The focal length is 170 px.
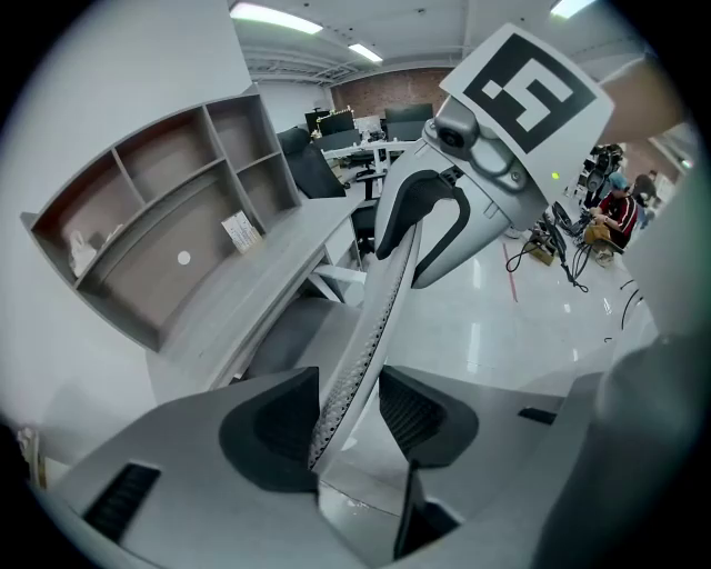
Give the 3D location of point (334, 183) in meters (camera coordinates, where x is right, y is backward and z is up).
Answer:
(-0.154, -1.206, 0.797)

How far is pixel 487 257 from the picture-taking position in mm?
1249

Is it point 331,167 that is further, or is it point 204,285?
point 331,167

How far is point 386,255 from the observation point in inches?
6.02

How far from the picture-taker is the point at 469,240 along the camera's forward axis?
10.2cm

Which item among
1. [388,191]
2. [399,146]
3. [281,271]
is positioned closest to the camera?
[388,191]

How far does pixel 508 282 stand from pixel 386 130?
2.505 meters

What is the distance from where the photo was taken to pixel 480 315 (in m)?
0.938

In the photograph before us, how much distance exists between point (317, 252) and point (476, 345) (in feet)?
3.285

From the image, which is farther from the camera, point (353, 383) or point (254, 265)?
point (254, 265)

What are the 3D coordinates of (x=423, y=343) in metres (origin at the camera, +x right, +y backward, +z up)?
(0.410, -0.916, -0.354)

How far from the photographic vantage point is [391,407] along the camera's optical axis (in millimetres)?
92

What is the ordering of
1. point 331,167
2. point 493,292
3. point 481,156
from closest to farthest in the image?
point 481,156
point 493,292
point 331,167

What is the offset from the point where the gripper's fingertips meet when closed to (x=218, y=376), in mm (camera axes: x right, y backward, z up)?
(-307, -170, -149)

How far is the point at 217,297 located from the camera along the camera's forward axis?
0.449 metres

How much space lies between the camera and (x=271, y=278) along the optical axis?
0.447 metres

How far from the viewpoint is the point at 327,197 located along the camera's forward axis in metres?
1.103

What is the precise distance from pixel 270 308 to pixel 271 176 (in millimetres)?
716

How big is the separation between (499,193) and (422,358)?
961mm

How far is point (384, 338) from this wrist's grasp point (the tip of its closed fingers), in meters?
0.021

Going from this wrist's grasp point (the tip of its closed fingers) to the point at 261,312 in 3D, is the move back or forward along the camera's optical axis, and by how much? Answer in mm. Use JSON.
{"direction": "forward", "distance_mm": 260}

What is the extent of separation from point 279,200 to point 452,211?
2011mm

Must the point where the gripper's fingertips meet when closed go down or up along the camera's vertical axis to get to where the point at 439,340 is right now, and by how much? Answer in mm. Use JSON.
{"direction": "down", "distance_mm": 282}

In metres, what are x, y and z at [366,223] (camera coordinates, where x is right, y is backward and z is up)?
(0.074, -1.031, 0.386)

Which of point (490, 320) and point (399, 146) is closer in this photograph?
point (490, 320)

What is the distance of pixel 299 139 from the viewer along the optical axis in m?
0.913

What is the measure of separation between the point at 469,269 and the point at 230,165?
1.601m
